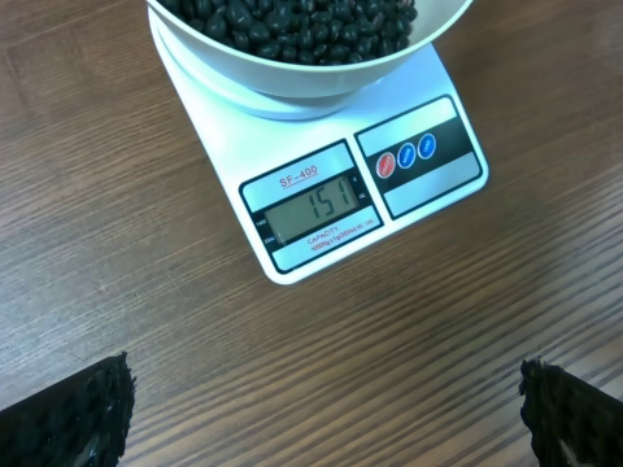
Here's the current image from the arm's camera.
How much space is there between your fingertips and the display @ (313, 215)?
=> about 15.1 centimetres
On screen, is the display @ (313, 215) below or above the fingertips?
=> above
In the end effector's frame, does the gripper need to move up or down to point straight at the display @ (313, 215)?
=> down
